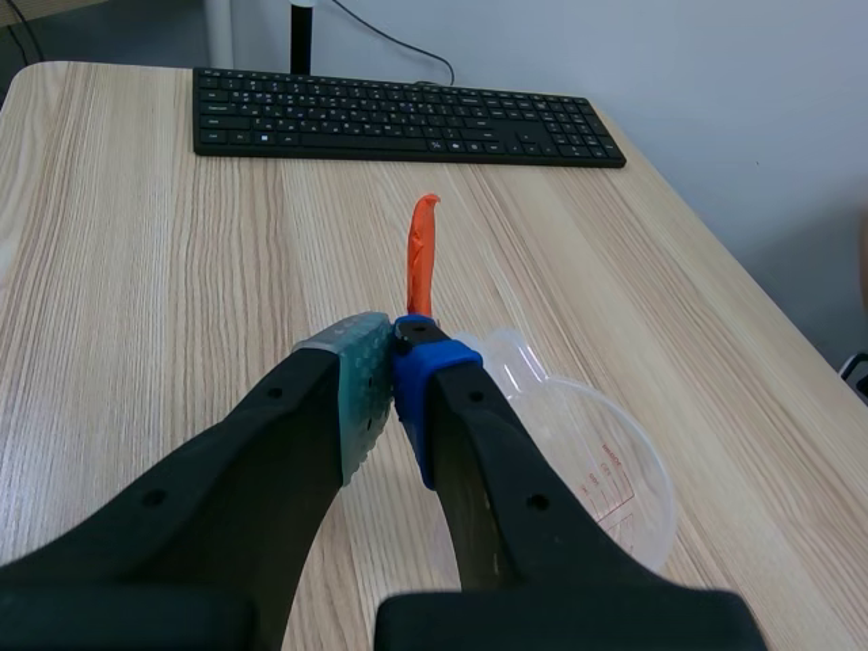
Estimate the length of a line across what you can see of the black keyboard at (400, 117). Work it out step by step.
Physical span ≈ 40.8 cm
Edge pixels: (193, 111), (602, 124)
Span in the image = √((602 − 193)² + (124 − 111)²) = 409 px
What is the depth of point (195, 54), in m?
0.823
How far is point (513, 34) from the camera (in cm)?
64.4
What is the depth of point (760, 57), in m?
0.557
